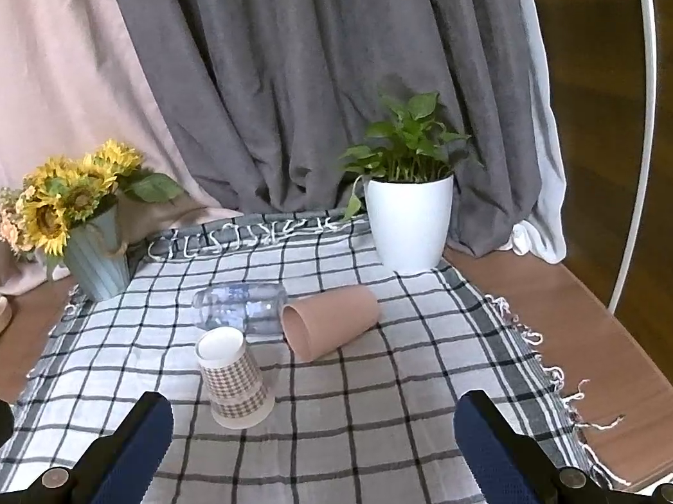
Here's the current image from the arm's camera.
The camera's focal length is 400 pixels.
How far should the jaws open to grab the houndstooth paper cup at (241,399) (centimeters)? 5.7
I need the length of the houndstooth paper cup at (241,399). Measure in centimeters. 11.0
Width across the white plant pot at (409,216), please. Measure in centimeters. 12.1
